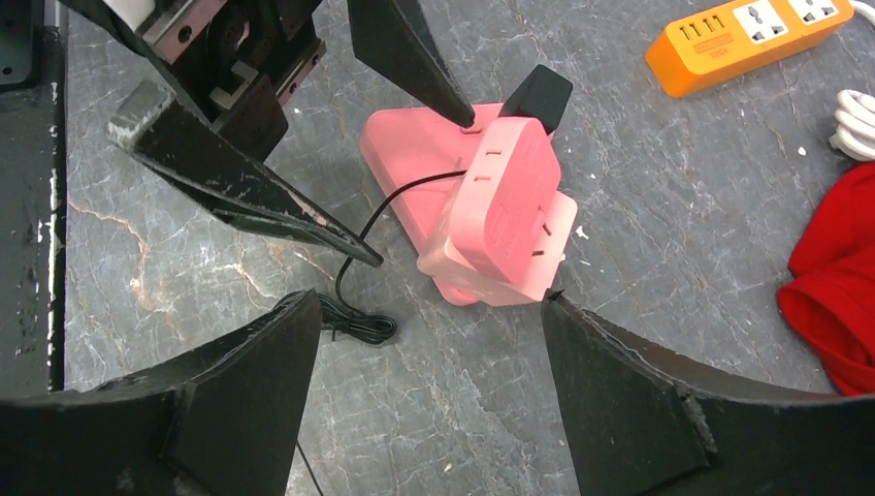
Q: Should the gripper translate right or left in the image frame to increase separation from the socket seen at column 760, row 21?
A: left
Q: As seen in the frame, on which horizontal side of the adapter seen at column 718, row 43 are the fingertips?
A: left
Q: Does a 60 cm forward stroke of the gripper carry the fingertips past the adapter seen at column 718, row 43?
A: Yes
